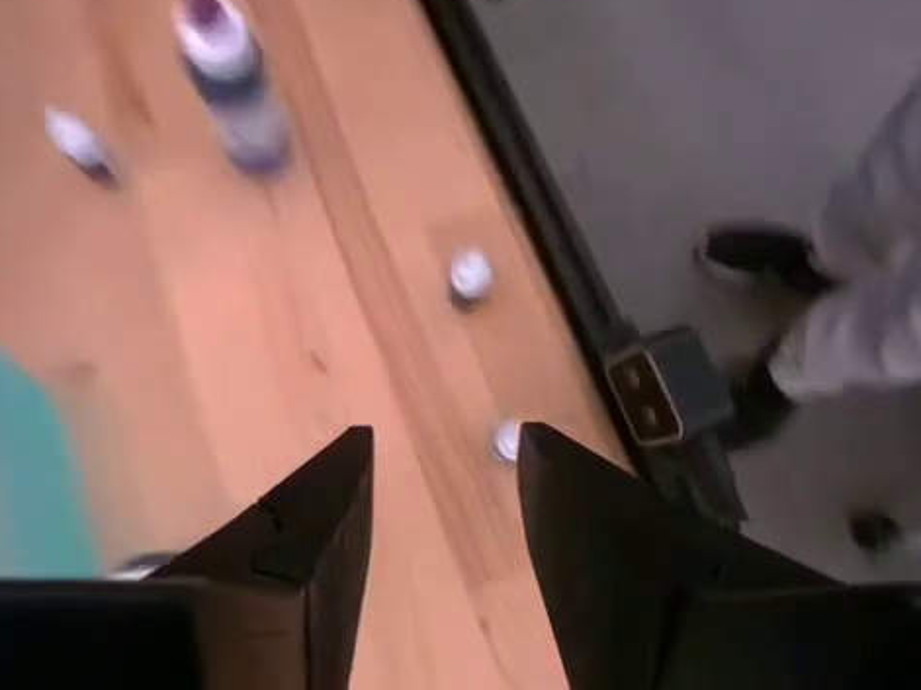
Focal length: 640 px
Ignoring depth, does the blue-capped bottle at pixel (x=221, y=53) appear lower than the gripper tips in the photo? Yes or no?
No

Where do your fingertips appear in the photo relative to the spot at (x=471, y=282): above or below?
Below

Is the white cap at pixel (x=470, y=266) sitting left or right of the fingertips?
Right

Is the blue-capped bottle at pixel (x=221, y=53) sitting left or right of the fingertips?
Left

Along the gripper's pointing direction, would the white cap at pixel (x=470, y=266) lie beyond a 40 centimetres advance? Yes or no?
No

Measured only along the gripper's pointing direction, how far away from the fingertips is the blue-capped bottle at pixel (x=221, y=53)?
19.6 centimetres

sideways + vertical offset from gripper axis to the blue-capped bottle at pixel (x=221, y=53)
Left by 8.4 centimetres, up by 8.0 centimetres

